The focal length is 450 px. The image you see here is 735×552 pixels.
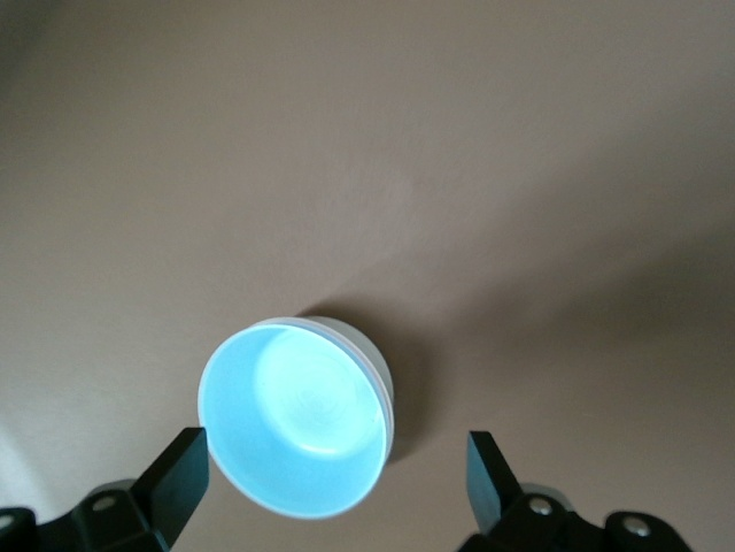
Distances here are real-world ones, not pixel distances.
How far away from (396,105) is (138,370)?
300 mm

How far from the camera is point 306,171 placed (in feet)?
0.99

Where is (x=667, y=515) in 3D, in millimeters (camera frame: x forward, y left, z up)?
(263, -178, -142)

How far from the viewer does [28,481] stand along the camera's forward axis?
1.452 feet

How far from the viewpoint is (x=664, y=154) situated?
0.24 meters

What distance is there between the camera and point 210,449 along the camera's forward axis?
0.840 ft

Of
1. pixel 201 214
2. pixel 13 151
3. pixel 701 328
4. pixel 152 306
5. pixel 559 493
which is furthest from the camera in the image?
pixel 13 151

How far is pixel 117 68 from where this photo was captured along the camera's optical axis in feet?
1.10

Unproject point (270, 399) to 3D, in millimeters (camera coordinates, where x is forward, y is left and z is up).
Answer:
(298, 67, -82)

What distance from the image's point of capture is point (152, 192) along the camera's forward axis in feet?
1.13

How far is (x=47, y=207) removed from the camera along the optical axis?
380mm

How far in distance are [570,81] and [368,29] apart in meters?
0.12

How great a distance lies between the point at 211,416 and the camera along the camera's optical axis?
26.1 cm

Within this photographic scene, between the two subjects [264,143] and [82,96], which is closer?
[264,143]

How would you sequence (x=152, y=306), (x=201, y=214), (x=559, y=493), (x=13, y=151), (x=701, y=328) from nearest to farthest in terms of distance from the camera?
(x=701, y=328) → (x=559, y=493) → (x=201, y=214) → (x=152, y=306) → (x=13, y=151)

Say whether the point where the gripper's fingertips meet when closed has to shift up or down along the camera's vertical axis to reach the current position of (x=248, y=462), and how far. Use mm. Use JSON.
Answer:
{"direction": "down", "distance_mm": 53}

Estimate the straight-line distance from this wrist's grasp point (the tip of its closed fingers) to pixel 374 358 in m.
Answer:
0.13

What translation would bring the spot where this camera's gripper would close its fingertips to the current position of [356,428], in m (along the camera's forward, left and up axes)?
(0.121, -0.002, -0.037)

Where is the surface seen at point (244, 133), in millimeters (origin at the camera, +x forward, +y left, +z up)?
(312, 89, 101)

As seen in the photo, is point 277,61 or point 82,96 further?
point 82,96

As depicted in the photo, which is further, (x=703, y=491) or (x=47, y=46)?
(x=47, y=46)

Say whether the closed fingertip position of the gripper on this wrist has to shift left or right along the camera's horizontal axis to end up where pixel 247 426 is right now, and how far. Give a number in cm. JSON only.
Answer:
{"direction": "left", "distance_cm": 6.7}

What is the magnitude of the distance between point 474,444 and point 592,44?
22.4cm

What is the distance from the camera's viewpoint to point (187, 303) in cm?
34.8

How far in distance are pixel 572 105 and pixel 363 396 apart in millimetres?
211

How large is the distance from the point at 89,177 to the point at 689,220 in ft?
1.39

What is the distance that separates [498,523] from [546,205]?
0.20 meters
